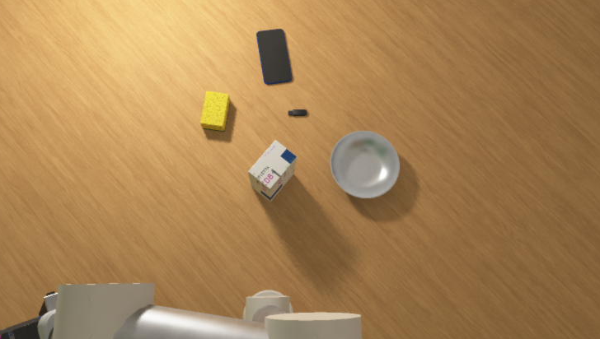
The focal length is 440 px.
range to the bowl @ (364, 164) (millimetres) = 1114
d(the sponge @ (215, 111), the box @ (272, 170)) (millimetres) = 259
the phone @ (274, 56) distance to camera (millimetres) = 1168
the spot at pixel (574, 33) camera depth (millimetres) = 1254
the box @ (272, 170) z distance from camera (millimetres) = 936
